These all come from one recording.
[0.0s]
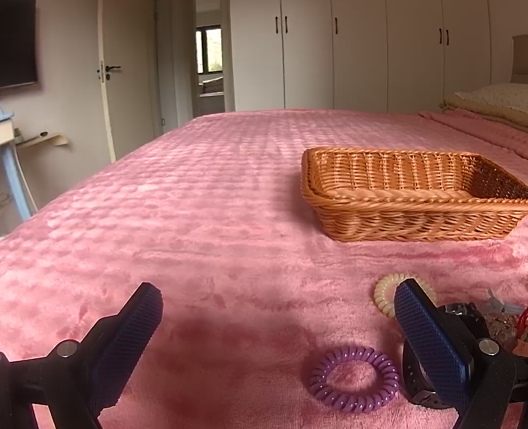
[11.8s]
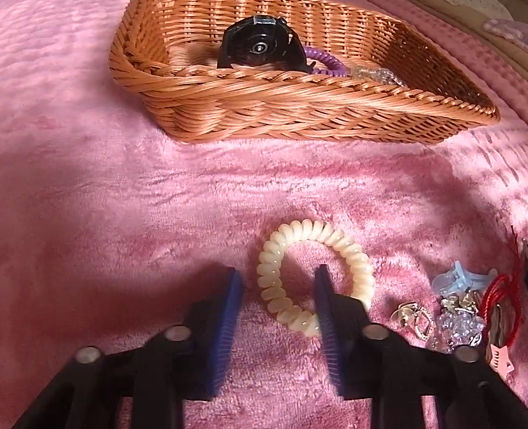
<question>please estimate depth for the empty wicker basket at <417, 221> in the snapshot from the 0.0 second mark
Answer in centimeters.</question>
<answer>27.3 cm</answer>
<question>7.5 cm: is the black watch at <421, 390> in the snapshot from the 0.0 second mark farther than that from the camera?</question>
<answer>yes</answer>
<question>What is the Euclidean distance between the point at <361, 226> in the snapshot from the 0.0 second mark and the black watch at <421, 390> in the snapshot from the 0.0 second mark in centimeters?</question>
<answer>17.9 cm</answer>
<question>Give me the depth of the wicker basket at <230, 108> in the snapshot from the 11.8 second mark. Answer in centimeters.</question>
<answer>13.7 cm</answer>
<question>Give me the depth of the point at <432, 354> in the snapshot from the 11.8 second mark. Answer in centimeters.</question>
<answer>7.1 cm</answer>
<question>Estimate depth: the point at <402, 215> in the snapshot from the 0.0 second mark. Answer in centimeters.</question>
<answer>26.0 cm</answer>
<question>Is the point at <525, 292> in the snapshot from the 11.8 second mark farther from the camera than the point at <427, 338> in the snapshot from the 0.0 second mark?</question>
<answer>yes</answer>
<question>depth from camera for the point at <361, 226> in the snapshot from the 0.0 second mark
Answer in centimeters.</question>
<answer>28.6 cm</answer>
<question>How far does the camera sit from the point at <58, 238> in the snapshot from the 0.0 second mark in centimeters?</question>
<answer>33.3 cm</answer>
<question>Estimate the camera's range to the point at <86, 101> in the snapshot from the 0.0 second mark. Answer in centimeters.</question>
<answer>174.4 cm</answer>
